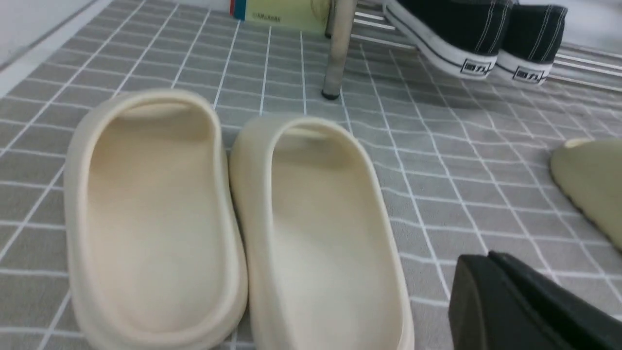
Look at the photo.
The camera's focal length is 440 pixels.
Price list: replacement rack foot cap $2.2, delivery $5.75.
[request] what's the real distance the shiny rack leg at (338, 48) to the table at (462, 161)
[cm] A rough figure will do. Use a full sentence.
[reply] Taking depth into account, the shiny rack leg at (338, 48) and the table at (462, 161) are 18 cm apart.
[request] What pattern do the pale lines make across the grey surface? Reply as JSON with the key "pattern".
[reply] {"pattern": "grid"}
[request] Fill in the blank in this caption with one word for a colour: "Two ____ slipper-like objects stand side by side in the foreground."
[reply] Beige
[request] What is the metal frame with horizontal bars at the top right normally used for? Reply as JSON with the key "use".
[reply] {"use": "holding or storing items such as shoes"}
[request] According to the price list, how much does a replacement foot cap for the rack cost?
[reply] It costs $2.2
